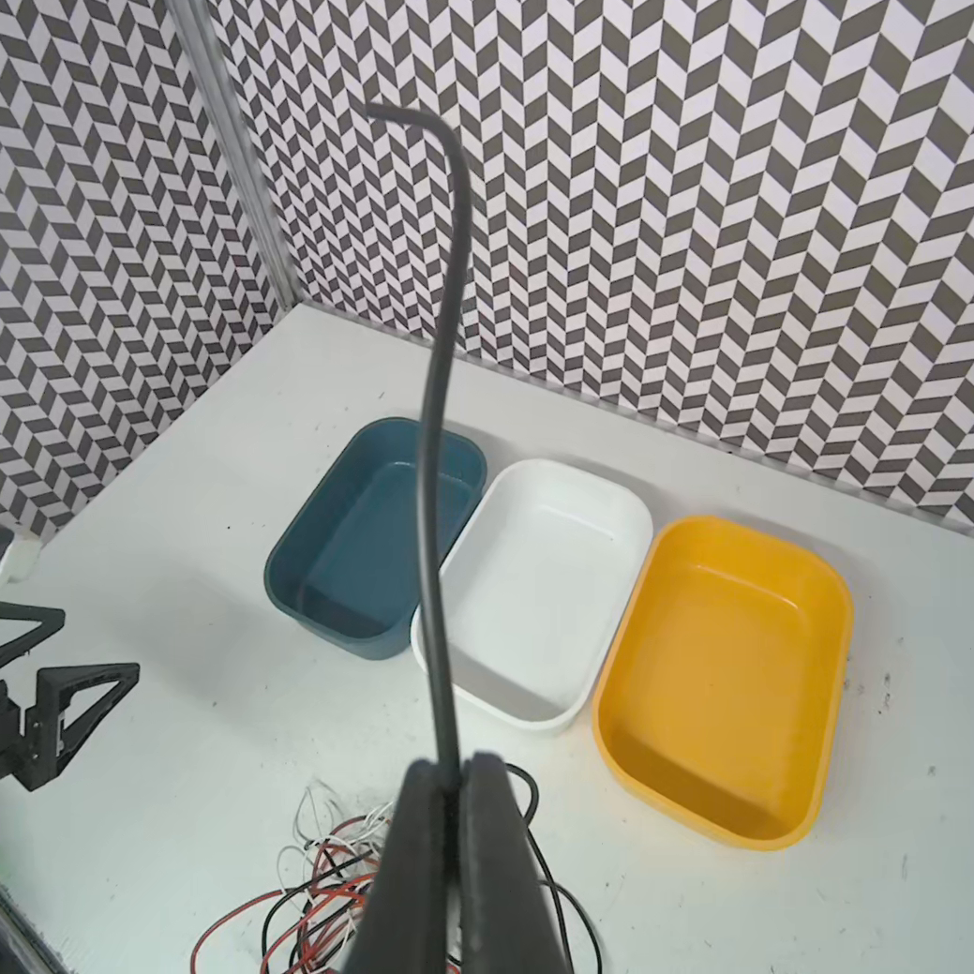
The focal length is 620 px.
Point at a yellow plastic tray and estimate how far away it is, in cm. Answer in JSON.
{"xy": [723, 674], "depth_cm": 56.7}
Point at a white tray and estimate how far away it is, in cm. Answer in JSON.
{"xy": [542, 565], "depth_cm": 66.4}
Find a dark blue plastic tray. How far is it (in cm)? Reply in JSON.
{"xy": [342, 569], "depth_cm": 70.4}
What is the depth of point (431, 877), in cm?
6.8
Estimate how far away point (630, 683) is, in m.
0.574
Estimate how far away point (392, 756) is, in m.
0.563
